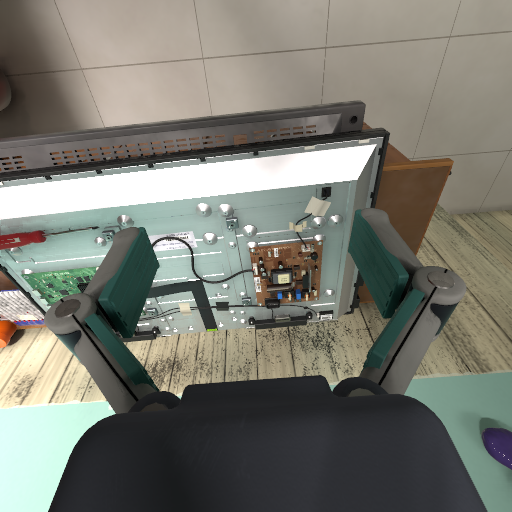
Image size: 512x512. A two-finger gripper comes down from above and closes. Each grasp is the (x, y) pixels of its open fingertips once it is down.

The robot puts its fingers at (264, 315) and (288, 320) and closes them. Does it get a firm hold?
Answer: No

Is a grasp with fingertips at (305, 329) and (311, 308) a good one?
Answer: No

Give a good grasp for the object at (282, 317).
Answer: [[276, 328], [281, 307]]

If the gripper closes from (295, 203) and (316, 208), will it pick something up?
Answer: No

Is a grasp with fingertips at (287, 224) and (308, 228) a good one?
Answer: Yes

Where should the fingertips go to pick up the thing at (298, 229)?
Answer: [[287, 224], [308, 226]]

